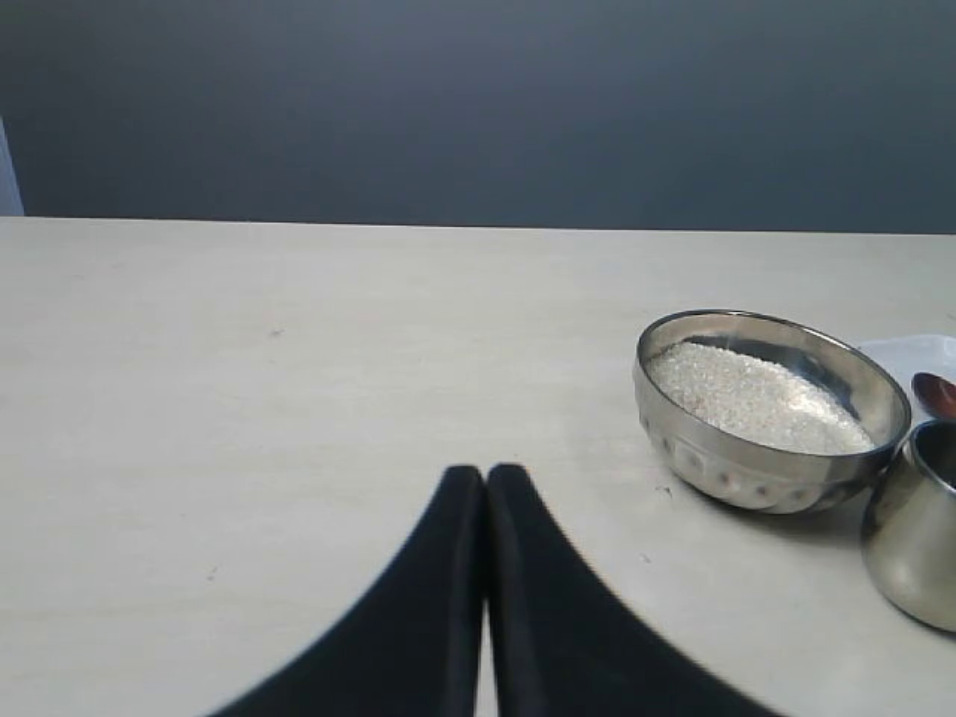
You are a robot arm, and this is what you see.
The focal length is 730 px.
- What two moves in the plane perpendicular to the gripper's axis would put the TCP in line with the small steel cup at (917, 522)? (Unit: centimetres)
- Right 20.0 cm, down 13.1 cm
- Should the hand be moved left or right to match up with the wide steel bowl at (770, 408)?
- Right
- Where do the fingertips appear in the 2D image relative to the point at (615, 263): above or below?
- Below
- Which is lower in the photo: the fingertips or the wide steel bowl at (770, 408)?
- The fingertips
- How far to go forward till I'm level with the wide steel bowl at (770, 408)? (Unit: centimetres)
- 29.9 cm
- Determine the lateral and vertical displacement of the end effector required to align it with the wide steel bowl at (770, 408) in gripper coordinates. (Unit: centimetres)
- Right 17.6 cm, down 13.1 cm
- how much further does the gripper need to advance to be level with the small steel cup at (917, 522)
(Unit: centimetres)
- 18.5 cm
